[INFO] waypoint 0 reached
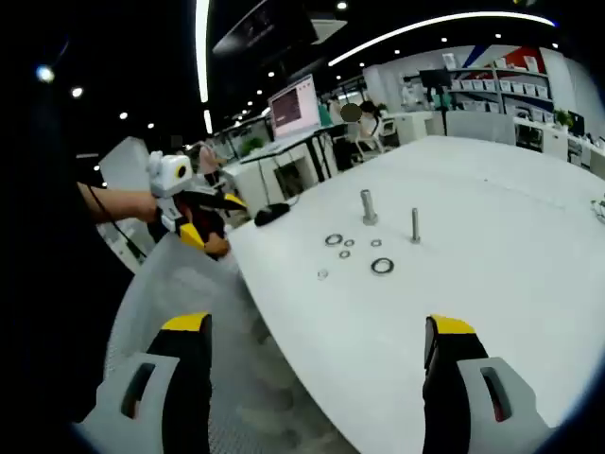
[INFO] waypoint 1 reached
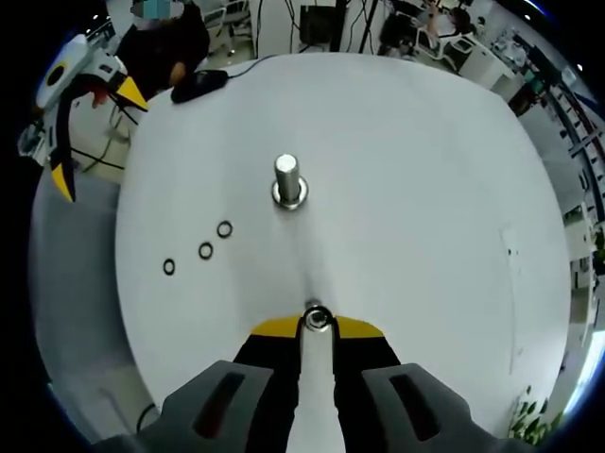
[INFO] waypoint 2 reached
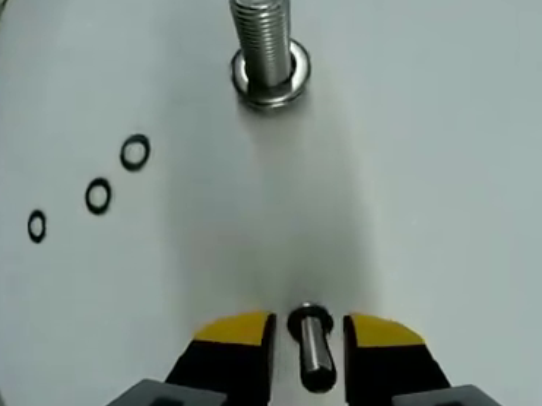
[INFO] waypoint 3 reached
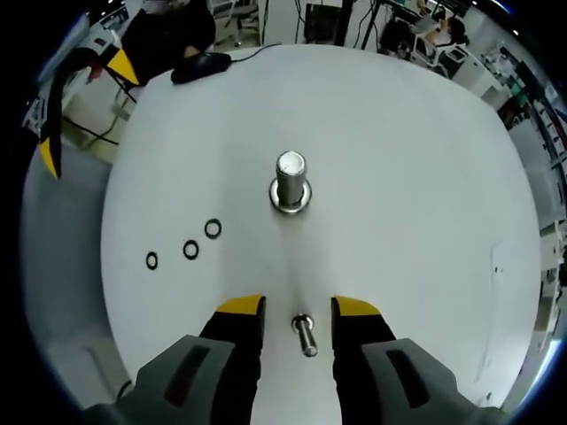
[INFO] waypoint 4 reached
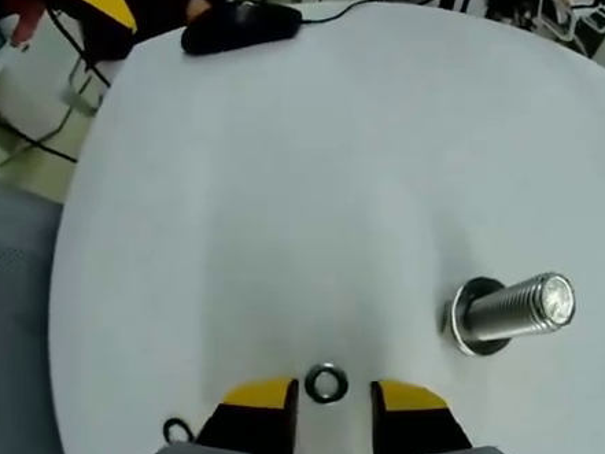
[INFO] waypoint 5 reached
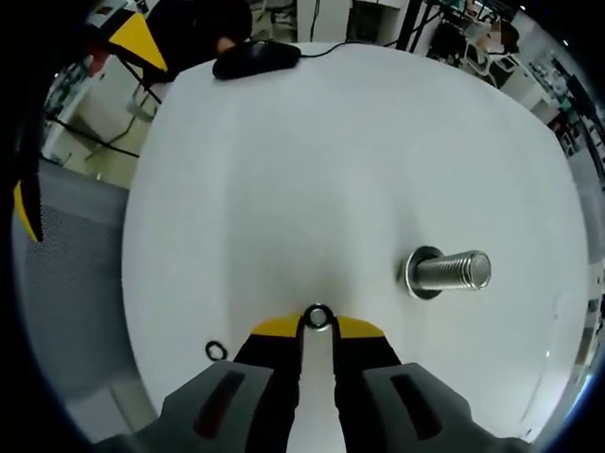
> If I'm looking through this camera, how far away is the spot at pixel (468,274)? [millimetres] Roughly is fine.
64 mm
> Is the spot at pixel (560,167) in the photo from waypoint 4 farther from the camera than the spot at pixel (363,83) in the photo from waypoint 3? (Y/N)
N
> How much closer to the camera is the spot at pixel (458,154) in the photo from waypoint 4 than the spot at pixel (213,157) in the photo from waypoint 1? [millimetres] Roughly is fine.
58 mm
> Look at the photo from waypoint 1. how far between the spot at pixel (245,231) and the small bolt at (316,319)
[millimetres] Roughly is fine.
116 mm
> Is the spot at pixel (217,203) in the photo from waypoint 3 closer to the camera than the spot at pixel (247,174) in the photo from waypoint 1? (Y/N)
Y
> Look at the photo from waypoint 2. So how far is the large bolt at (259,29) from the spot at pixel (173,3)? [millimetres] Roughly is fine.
113 mm
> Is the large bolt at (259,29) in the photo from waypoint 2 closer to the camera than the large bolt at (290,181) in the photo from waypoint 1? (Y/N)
Y
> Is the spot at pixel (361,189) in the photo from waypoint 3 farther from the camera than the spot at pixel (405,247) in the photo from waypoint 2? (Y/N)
Y
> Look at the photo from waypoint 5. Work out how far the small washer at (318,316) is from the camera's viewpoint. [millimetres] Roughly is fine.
121 mm
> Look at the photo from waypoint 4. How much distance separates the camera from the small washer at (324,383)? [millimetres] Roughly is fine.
114 mm
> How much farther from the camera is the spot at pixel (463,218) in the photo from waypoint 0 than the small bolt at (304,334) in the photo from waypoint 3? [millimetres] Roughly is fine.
174 mm
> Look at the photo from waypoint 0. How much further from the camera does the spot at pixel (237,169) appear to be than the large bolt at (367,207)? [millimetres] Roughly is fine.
2083 mm
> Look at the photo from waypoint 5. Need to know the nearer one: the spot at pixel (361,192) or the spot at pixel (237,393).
the spot at pixel (237,393)
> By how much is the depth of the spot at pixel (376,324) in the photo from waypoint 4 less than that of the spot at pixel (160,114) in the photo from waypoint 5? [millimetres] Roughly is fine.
48 mm
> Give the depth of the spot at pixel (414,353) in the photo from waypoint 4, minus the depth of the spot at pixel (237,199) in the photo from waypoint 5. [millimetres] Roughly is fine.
-25 mm
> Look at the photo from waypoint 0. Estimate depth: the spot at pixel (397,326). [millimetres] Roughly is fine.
190 mm
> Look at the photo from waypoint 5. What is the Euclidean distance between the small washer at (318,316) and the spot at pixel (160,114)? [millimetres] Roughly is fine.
289 mm
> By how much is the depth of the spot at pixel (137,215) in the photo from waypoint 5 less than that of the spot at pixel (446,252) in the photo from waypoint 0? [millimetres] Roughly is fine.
109 mm
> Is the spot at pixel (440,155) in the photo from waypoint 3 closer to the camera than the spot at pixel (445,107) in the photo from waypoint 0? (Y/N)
Y
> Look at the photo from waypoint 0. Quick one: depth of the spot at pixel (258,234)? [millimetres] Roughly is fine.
507 mm
